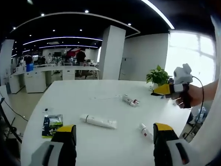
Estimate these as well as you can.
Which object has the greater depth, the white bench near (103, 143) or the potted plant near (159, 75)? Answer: the potted plant
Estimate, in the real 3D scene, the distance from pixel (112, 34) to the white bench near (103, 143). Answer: around 305cm
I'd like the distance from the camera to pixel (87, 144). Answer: around 22cm
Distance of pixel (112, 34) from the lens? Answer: around 252cm
